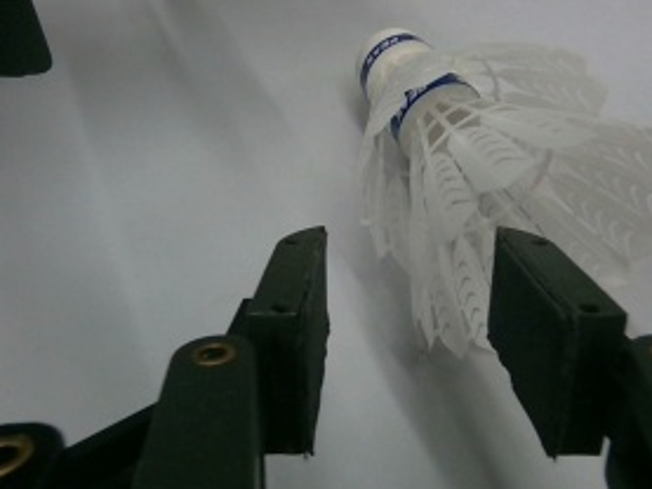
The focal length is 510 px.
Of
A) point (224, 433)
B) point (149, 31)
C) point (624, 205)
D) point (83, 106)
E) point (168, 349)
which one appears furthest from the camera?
point (149, 31)

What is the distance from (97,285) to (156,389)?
0.038 metres

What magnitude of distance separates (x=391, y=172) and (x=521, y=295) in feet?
0.222

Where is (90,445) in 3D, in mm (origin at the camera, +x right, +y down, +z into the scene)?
(-28, 24, 65)

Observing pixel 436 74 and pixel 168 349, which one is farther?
pixel 168 349

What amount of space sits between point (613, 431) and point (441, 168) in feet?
0.175

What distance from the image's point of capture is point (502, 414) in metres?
0.119

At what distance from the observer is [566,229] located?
0.377ft

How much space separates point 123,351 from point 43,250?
0.046m

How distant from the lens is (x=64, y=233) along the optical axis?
0.530 feet

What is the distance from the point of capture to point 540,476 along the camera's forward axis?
0.366 ft

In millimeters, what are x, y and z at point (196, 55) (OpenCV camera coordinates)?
(-50, -74, 201)

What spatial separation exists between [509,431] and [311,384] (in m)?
0.064

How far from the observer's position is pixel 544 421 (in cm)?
7.4

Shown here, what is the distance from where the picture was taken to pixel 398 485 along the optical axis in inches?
4.49

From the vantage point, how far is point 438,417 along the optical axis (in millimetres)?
121

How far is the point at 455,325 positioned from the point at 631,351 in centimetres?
6.1

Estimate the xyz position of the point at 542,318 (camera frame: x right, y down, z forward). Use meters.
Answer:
(0.032, 0.011, 0.073)

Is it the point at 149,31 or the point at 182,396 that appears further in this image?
the point at 149,31

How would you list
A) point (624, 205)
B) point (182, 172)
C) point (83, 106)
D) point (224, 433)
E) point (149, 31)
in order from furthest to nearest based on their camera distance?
point (149, 31) > point (83, 106) > point (182, 172) > point (624, 205) > point (224, 433)

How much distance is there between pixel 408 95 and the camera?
0.122m

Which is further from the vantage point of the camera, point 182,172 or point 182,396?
point 182,172

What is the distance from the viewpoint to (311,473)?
0.386 ft
